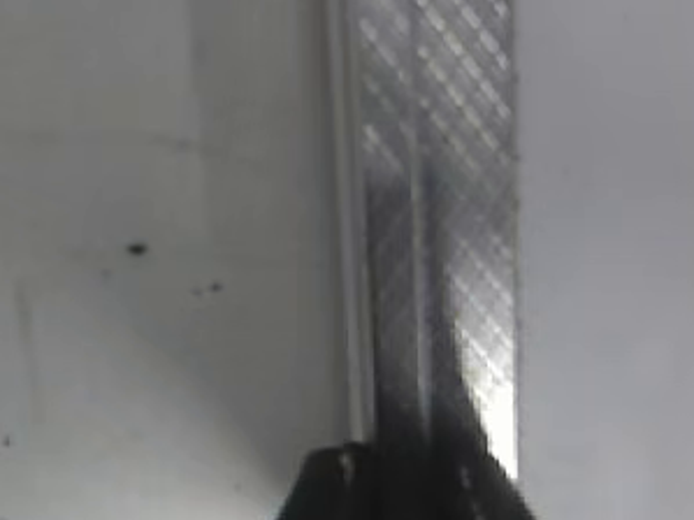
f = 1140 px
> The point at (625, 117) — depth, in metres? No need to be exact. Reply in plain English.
Measured from the camera, the point at (625, 117) is 0.12m away.
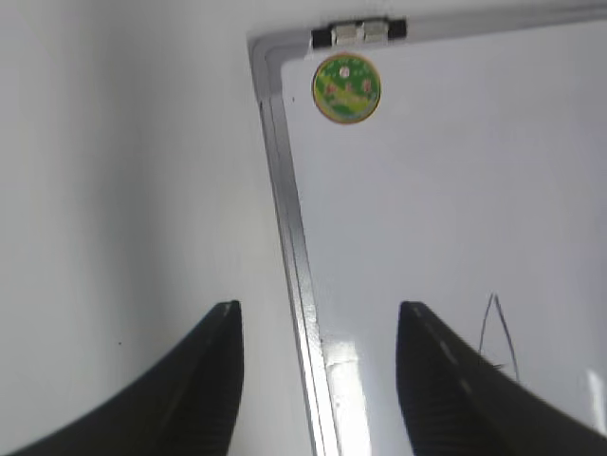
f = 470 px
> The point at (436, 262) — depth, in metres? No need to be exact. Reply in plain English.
Measured from the camera, the point at (436, 262) is 0.37m away.
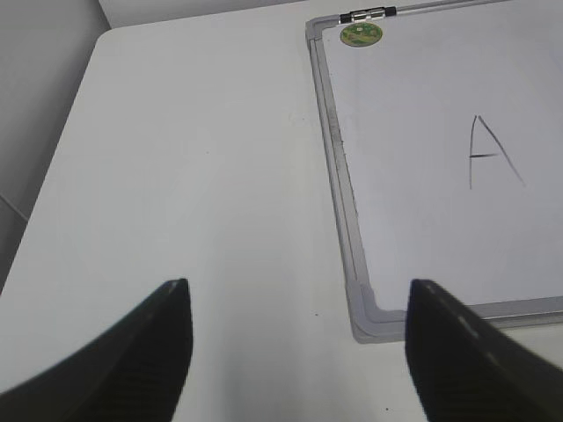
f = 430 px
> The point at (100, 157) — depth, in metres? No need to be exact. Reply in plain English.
Measured from the camera, the point at (100, 157) is 0.50m away.
